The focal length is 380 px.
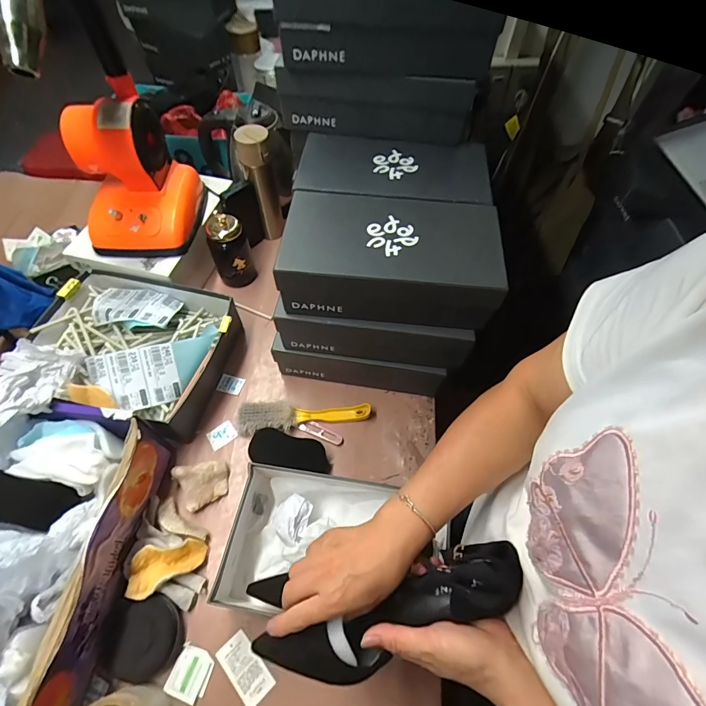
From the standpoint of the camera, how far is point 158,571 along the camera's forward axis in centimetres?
52.7

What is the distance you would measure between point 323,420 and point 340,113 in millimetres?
511

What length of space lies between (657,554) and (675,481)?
43 millimetres

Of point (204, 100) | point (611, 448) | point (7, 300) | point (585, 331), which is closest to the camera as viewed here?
point (611, 448)

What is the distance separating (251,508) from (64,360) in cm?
38.5

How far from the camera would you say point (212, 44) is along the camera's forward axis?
98.9cm

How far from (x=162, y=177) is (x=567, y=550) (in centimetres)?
80.6

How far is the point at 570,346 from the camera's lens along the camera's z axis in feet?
1.052

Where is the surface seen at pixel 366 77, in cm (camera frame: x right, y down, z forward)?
(2.1, -42.4, 58.8)

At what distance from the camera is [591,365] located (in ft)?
0.956

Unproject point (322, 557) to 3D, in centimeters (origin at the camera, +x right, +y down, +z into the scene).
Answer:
(-2.8, 19.4, 36.2)

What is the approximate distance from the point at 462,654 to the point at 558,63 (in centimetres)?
89.9

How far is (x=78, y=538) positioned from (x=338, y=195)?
0.579 metres

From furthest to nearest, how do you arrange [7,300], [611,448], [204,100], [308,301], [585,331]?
[204,100] → [7,300] → [308,301] → [585,331] → [611,448]

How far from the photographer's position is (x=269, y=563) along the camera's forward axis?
1.821 feet

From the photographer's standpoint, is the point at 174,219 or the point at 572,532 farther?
the point at 174,219

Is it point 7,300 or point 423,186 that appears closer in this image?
point 423,186

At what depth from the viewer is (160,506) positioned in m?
0.582

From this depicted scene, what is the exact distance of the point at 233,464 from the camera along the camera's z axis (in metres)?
0.647

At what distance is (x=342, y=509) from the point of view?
1.940 ft

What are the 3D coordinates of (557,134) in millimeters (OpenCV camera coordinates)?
(449, -479, 838)

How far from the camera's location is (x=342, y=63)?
532 mm

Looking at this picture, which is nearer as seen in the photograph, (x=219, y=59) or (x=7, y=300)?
(x=7, y=300)
